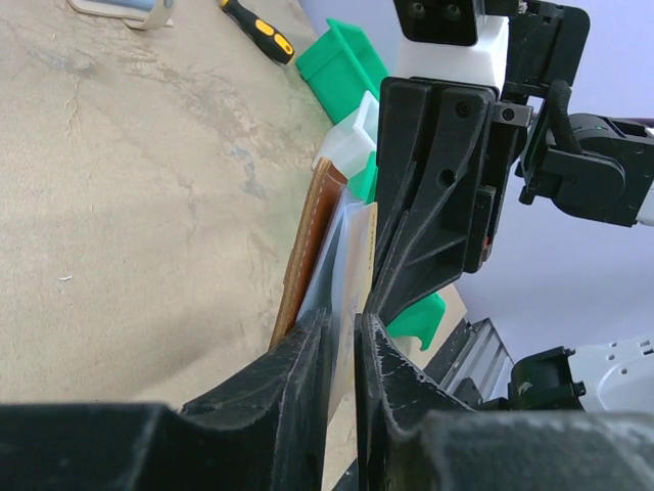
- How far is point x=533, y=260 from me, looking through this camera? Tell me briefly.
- 67.5 cm from the camera.
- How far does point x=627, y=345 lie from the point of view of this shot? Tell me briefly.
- Around 37.1 cm.
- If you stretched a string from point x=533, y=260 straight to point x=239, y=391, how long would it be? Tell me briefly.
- Close to 68.7 cm.
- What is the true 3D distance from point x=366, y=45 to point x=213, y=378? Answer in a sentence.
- That's roughly 56.0 cm.
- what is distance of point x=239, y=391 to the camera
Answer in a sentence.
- The camera is 8.1 cm from point x=239, y=391.
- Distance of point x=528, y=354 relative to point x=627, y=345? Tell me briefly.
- About 35.8 cm, straight-line.
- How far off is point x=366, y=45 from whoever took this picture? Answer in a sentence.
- The camera is 67.1 cm from point x=366, y=45.
